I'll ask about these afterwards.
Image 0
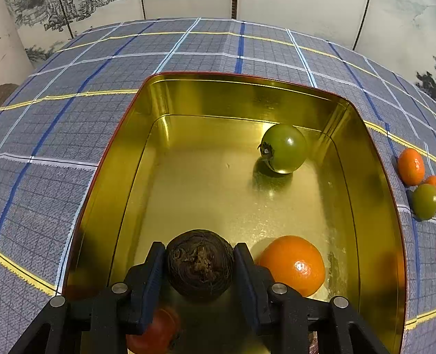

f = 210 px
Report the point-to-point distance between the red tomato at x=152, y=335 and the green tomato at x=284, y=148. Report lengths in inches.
About 5.4in

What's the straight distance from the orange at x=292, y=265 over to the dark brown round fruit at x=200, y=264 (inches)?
About 1.8in

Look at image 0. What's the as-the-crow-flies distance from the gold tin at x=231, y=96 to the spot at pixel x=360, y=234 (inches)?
About 6.0in

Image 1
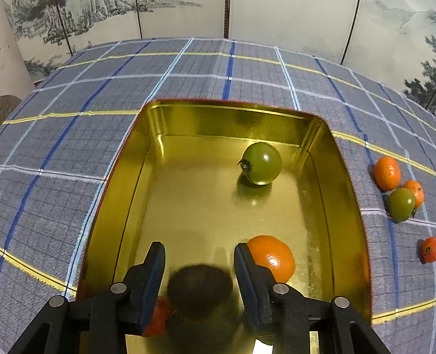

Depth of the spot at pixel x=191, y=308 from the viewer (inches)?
About 5.0in

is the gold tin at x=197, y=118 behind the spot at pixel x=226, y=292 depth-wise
Yes

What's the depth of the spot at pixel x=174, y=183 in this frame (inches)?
About 7.5in

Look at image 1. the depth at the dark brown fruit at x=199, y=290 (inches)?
About 5.4in

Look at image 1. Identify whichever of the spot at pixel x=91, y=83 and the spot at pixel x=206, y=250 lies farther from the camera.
The spot at pixel x=91, y=83

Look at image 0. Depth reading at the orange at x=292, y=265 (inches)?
About 3.8in

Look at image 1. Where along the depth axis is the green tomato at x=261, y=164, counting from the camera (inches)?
About 6.8in

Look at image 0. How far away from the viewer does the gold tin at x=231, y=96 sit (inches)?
About 6.7in

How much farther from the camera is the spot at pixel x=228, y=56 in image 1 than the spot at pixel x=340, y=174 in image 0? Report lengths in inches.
8.3in

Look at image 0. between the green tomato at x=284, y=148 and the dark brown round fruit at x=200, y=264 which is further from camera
The green tomato

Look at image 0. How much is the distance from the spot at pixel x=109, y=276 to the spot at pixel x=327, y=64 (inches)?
About 16.5in

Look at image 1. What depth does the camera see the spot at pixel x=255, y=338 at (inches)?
About 4.6in

